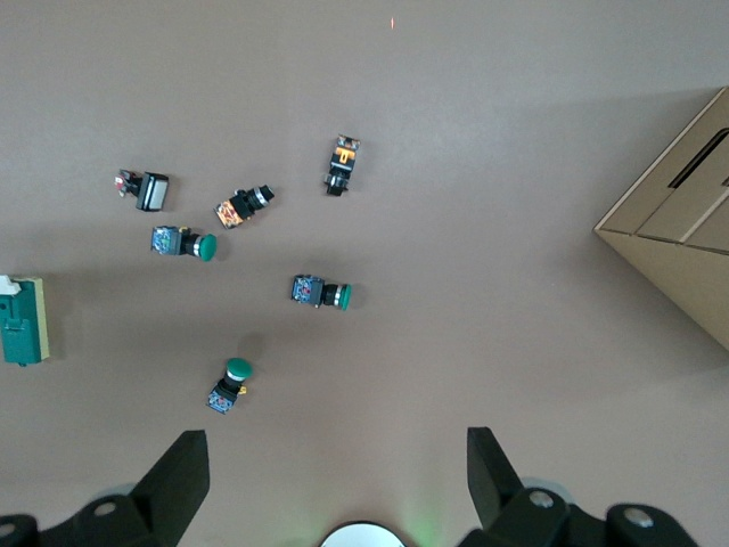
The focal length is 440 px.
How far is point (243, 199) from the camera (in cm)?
58.1
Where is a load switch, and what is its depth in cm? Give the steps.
Position in the image: (23, 321)
Endpoints: (18, 279), (27, 365)
Size in pixels = √((27 - 18)² + (365 - 279)²) = 86 px
True size ≈ 12.5 cm
Distance from the camera = focal length · true size / size in pixels = 440 · 12.5 / 86 = 64.0 cm
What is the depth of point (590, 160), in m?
0.592
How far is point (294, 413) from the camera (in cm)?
67.0
